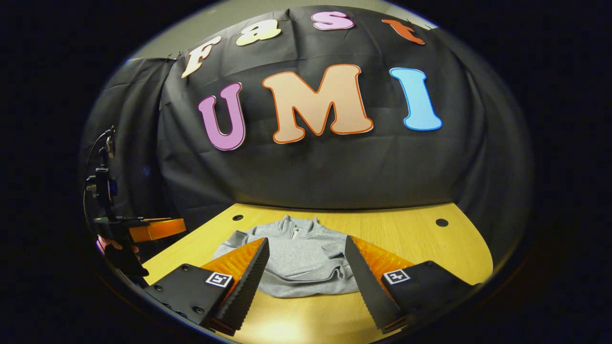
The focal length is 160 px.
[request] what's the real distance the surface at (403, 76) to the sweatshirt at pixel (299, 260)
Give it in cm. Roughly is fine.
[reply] ~81 centimetres.
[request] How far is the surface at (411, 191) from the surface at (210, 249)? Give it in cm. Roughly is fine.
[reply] ~75 centimetres.
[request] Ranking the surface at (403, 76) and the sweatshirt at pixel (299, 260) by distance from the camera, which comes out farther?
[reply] The surface at (403, 76).
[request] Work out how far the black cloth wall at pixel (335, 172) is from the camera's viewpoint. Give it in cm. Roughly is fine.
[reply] ~55 centimetres.
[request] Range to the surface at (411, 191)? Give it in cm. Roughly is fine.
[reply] ~48 centimetres.
